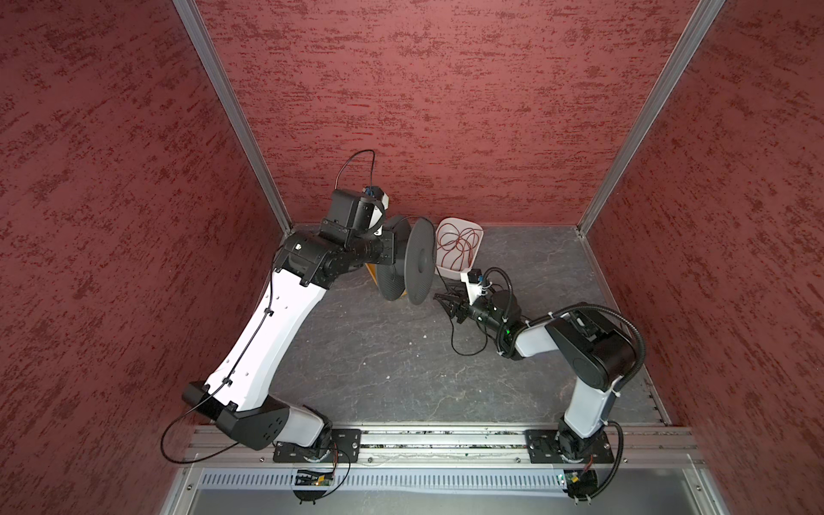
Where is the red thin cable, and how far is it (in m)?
(464, 239), 1.178 m
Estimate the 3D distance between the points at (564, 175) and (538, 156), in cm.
14.0
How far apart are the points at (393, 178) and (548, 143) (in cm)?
52.0
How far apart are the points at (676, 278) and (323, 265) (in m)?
0.898
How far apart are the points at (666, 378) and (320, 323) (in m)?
1.004
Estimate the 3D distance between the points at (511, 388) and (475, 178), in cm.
68.0
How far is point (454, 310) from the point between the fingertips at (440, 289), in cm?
9.0
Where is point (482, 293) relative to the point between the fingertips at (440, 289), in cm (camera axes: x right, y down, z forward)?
10.3, 0.2, -8.1
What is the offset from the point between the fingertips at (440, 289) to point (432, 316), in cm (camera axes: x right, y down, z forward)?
-2.0, 9.8, 10.6
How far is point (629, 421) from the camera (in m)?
0.805
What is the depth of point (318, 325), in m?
0.967
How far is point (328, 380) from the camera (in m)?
0.865
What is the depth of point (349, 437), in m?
0.772
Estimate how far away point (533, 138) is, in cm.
97.1
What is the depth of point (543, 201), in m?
1.177
